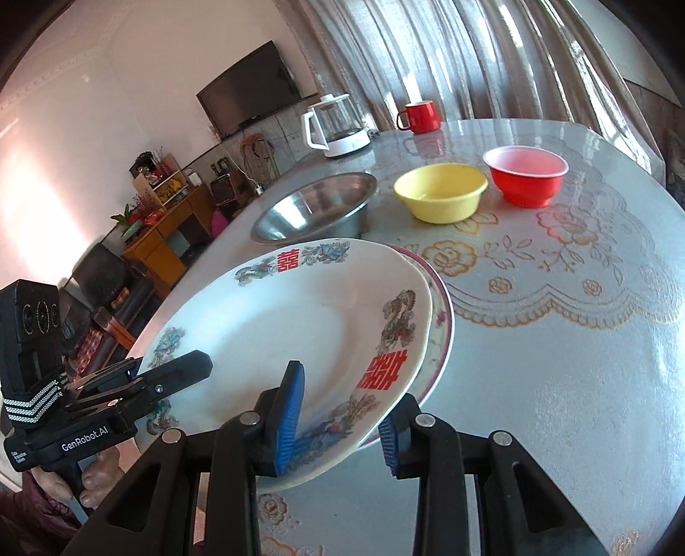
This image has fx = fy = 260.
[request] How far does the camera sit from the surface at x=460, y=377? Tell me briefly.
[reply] 15.7 centimeters or so.
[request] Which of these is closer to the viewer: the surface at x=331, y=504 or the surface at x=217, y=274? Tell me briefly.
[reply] The surface at x=331, y=504 is nearer.
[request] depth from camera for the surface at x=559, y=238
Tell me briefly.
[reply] Its depth is about 19.4 centimeters.
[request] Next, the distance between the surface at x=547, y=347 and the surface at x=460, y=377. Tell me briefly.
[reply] That's roughly 7.1 centimeters.
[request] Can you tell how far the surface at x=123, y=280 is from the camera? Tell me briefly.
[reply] About 204.4 centimeters.
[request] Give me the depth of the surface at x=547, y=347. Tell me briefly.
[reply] Its depth is about 13.9 centimeters.
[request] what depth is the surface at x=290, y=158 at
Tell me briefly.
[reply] The depth is 208.5 centimeters.
